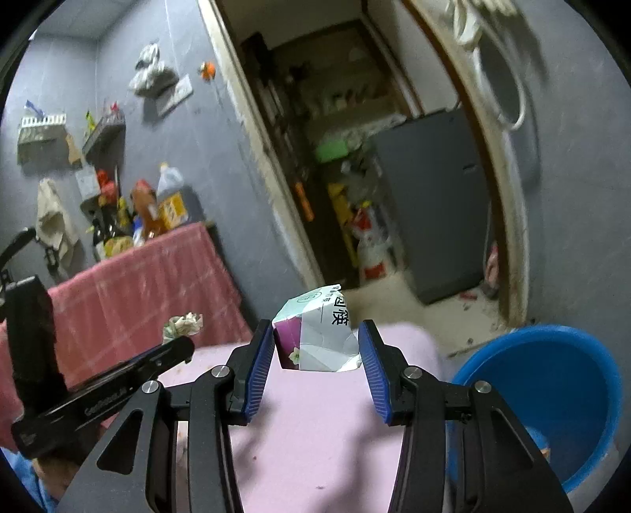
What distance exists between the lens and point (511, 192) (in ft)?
1.767

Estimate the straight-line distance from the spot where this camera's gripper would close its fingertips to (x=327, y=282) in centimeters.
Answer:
72.3

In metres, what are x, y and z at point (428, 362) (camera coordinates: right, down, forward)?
(0.127, 0.109, 0.231)

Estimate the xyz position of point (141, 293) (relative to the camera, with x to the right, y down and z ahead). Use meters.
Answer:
(-0.364, 0.063, 0.418)

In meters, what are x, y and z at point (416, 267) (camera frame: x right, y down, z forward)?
(0.477, 0.021, 1.049)

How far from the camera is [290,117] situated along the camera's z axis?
53.13 inches

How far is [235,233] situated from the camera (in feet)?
2.443

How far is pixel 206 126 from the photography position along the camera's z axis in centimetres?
63.9

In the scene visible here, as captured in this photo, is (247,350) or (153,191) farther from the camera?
(153,191)

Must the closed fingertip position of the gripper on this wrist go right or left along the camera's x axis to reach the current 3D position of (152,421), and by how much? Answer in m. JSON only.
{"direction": "left", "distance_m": 0.047}

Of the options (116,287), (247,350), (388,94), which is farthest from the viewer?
(388,94)

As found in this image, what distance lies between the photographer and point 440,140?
0.842 meters

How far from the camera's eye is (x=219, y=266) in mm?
695

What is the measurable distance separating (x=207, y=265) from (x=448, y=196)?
97.5 centimetres

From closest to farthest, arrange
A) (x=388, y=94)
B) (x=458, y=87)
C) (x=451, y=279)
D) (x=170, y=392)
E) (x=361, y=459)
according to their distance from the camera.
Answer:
1. (x=170, y=392)
2. (x=361, y=459)
3. (x=458, y=87)
4. (x=451, y=279)
5. (x=388, y=94)

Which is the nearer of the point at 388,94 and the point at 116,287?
the point at 116,287

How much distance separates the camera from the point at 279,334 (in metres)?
0.118

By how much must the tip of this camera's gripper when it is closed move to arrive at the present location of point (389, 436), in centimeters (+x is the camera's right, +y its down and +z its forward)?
(6.0, 10.1, 2.0)

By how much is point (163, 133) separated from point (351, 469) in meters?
1.002

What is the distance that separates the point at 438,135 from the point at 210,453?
1.141 m

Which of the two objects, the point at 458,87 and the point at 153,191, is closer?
the point at 458,87

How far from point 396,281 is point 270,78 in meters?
1.602

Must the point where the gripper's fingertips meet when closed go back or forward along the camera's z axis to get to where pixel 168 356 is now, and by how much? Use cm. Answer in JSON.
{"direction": "forward", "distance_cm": 2.0}

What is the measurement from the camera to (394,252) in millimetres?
1571

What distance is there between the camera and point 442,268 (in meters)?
1.026

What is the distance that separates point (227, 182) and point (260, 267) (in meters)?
0.291

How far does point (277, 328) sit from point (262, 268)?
0.665 meters
